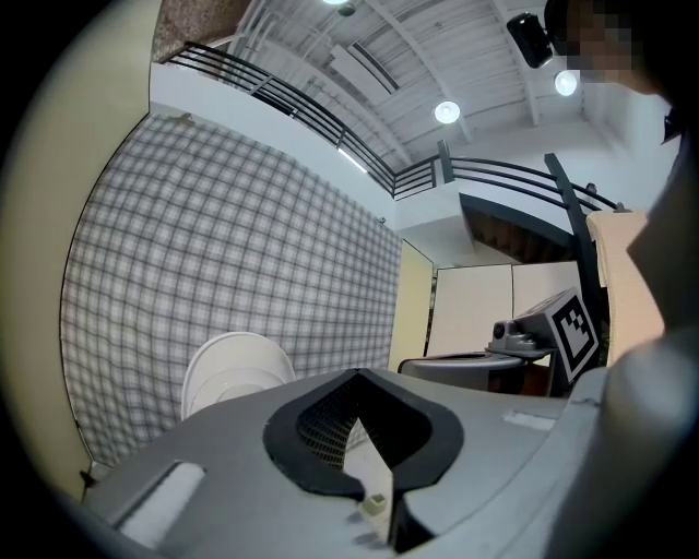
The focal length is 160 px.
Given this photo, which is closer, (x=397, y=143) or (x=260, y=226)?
(x=260, y=226)

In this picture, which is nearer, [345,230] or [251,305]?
[251,305]

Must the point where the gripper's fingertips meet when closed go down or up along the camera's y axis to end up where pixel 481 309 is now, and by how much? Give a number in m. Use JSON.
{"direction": "down", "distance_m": 0.257}

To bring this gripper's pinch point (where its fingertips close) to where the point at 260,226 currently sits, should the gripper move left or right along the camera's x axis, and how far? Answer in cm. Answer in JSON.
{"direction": "left", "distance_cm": 30.9}

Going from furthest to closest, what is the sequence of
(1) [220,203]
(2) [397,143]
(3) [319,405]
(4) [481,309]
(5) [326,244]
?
(2) [397,143] → (4) [481,309] → (5) [326,244] → (1) [220,203] → (3) [319,405]

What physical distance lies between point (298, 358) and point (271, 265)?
0.341 meters

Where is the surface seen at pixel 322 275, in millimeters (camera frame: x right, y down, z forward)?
(-118, -19, 655)

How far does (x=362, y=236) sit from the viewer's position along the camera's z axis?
2.781 feet

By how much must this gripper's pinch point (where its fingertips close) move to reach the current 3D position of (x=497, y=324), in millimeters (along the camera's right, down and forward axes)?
(156, -3, 38)

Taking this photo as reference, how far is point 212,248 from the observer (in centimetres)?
38.4

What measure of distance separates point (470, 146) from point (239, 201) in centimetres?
262.3

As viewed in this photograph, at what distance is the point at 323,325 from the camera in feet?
2.106

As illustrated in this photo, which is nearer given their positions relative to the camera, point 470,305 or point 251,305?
point 251,305

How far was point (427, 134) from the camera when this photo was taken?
5.102 feet

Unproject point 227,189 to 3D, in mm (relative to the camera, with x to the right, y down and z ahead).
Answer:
(-395, -290, 412)

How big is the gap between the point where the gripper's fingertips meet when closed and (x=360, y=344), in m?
0.734

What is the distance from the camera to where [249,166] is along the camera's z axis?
0.455m

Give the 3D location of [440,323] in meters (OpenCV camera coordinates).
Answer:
(0.989, 0.485, 1.681)

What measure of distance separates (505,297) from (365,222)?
165.0 centimetres

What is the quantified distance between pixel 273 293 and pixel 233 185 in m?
0.385

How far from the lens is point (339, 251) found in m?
0.726

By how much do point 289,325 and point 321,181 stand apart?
2.050 feet

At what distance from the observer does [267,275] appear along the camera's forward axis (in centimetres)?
49.5

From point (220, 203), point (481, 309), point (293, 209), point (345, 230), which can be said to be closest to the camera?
point (220, 203)

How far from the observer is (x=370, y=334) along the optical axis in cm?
85.0

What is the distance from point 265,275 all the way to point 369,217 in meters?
0.657

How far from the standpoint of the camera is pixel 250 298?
45.3 cm
